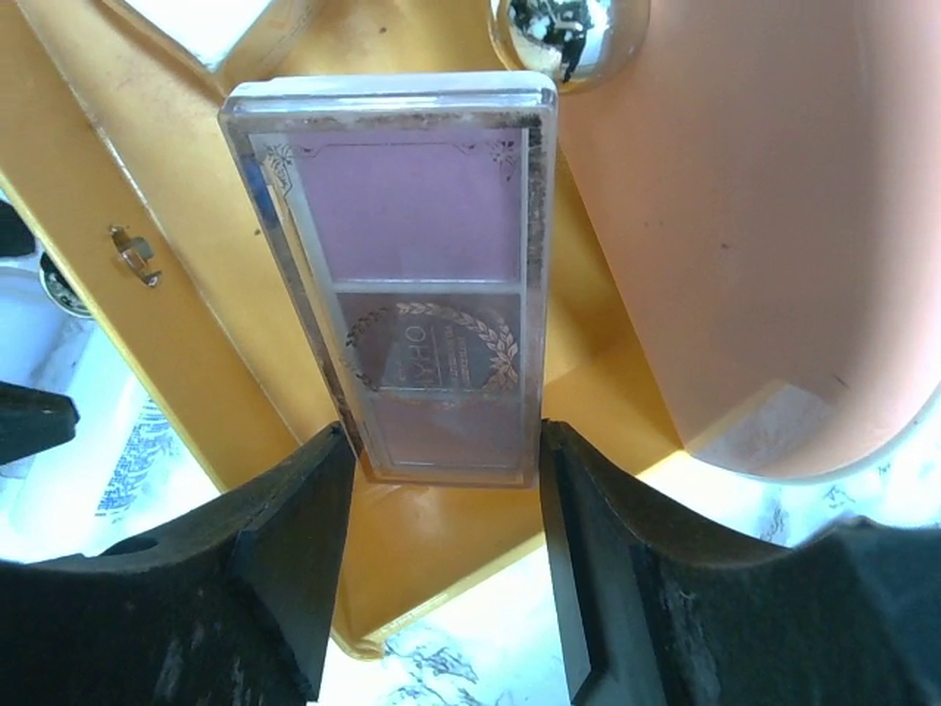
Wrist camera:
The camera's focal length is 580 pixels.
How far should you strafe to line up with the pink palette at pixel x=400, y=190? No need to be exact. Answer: left by 5 millimeters
